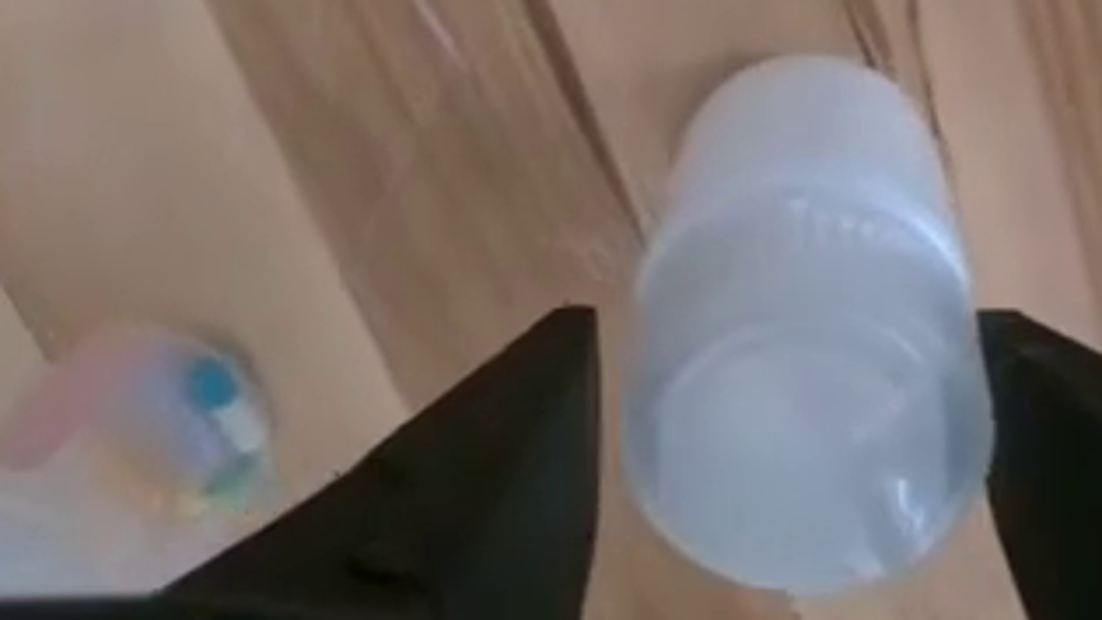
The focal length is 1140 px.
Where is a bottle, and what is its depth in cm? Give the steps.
Position in the image: (802, 397)
Opposite edges: (641, 325), (974, 325)
Span in pixels = 974 - 641 = 333 px
Physical span ≈ 2.8 cm
Distance = focal length × physical span / span in pixels = 1140 × 2.8 / 333 = 9.6 cm
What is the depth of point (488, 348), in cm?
16.3
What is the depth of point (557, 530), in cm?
8.5
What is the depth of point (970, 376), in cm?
9.5
